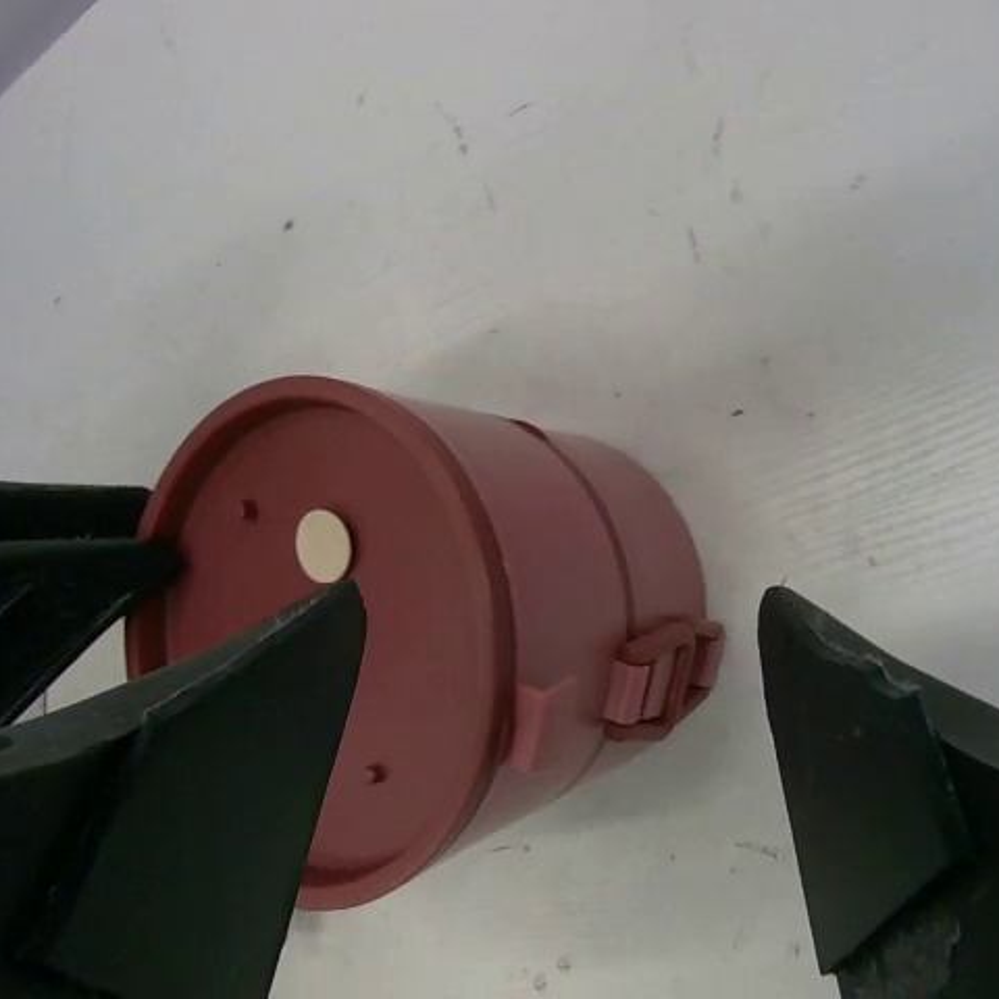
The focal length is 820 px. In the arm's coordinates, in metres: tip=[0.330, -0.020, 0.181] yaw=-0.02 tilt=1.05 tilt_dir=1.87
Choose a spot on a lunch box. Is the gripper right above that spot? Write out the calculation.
Lunch box: at (406, 625)
Spot straight below the gripper: (794, 591)
Offset right in the image ≈ -0.068 m
Offset up in the image ≈ -0.008 m
Image right, in the arm's axes = (cos(yaw), sin(yaw)) = (cos(-0.02), sin(-0.02)) = (1.000, -0.020)
Image up, in the arm's axes = (-sin(yaw), cos(yaw)) = (0.020, 1.000)
Move = offset right × image right + offset up × image up = -0.068 × (1.000, -0.020) + (-0.008) × (0.020, 1.000) = (-0.068, -0.007) m
New position = tip + move = (0.330, -0.020) + (-0.068, -0.007) = (0.262, -0.027) m
Distance to move = √((-0.068)² + (-0.007)²) = 0.068 m
Lined up (within 0.02 m)? 0.068 ≥ 0.02, so no
